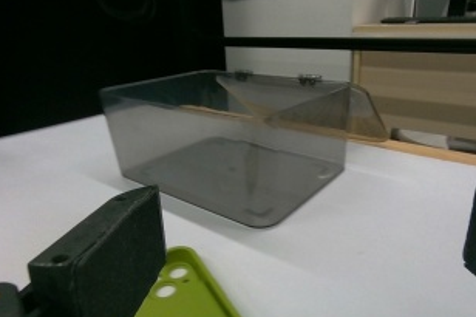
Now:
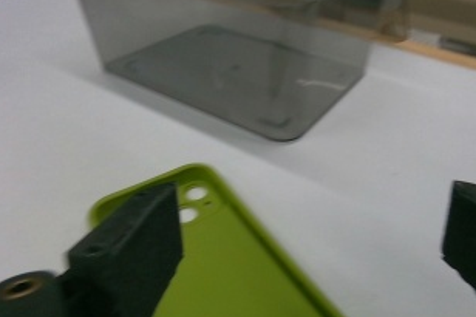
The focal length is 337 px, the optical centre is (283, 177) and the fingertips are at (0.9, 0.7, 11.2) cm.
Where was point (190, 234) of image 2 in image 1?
[166, 307]
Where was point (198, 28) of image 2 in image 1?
[206, 140]
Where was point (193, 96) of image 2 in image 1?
[190, 193]
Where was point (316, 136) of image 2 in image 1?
[293, 223]
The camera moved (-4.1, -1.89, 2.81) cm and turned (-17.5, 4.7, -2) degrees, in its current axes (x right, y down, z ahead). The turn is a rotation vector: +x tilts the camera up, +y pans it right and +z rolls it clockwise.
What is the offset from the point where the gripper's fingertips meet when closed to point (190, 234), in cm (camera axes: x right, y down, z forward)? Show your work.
Same point in image 1: (166, 307)
Lens distortion: small
Corrected for the turn = (166, 307) rotated by (17.5, -4.7, 2) degrees = (140, 196)
Disparity in x = 140 - 190 = -50 px
Pixels from centre = 140 - 283 = -143 px
Depth = (focal length × move right - pixels from centre × move ahead) / disparity = (337 × (-4.1) - (-143) × 2.81) / (-50) = (-1381.7 - (-401.83)) / (-50) = -979.87 / (-50) = 19.6 cm
Right of the camera = (x - centre x) × depth / focal length = (190 - 283) × 19.6 / 337 = -5.4 cm
Down from the camera = (y - centre y) × depth / focal length = (234 - 177) × 19.6 / 337 = 3.3 cm
Offset = (right, down, depth) - fingertips = (-5.4, 3.3, 19.6) - (0.9, 0.7, 11.2) = (-6.3, 2.6, 8.4) cm
Would the fingertips close on that exact spot? no
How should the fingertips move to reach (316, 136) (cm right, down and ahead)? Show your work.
Same point in image 1: (293, 223)
Lens distortion: small
Corrected for the turn = (293, 223) rotated by (17.5, -4.7, 2) degrees = (265, 119)
Disparity in x = 265 - 316 = -51 px
Pixels from centre = 265 - 283 = -18 px
Depth = (focal length × move right - pixels from centre × move ahead) / disparity = (337 × (-4.1) - (-18) × 2.81) / (-51) = (-1381.7 - (-50.58)) / (-51) = -1331.12 / (-51) = 26.1 cm
Right of the camera = (x - centre x) × depth / focal length = (316 - 283) × 26.1 / 337 = 2.6 cm
Down from the camera = (y - centre y) × depth / focal length = (136 - 177) × 26.1 / 337 = -3.2 cm
Offset = (right, down, depth) - fingertips = (2.6, -3.2, 26.1) - (0.9, 0.7, 11.2) = (1.7, -3.9, 14.9) cm
Would the fingertips close on that exact spot? no
